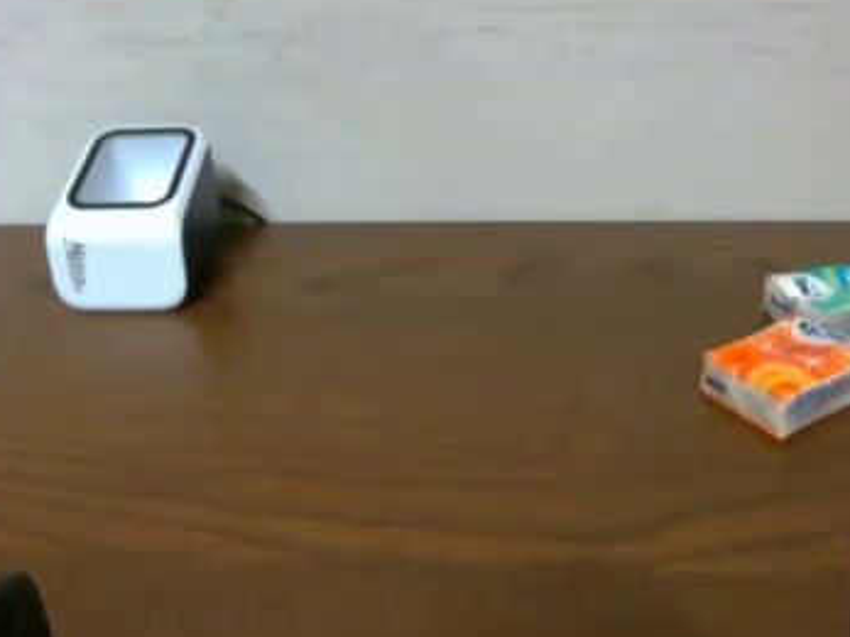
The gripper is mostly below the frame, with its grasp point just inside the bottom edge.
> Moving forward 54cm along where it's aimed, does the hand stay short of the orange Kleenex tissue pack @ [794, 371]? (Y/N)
N
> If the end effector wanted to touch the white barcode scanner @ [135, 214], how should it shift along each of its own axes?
Left 18.4cm / down 5.9cm / forward 40.1cm
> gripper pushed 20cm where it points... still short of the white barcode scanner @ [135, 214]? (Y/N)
Y
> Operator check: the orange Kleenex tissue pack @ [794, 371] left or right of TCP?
Right
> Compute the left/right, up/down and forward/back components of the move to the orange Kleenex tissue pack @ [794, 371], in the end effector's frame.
Right 17.2cm / down 9.9cm / forward 26.9cm
